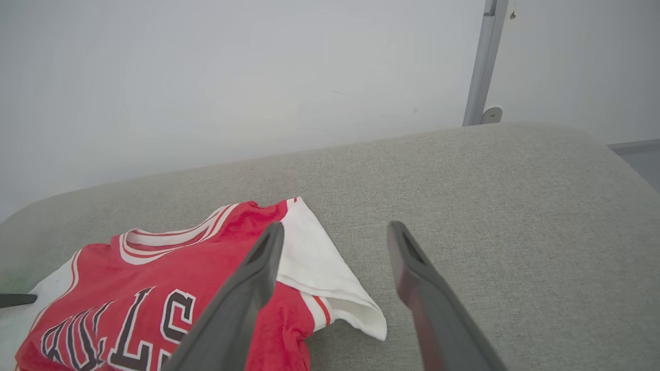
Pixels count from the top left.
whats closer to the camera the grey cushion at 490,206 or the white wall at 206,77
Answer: The grey cushion at 490,206 and the white wall at 206,77 differ in depth, and the closer of them is the grey cushion.
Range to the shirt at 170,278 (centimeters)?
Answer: The z-distance from the camera to the shirt at 170,278 is 21.1 centimeters.
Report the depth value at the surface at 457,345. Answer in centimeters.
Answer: Relative to the camera, the surface at 457,345 sits at a depth of 5.8 centimeters.
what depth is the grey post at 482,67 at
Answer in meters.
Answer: From the lens, the grey post at 482,67 is about 0.517 meters away.
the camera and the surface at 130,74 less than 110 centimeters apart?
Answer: yes
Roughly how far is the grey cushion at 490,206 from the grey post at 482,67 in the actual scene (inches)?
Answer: Taking depth into account, the grey cushion at 490,206 and the grey post at 482,67 are 15.2 inches apart.
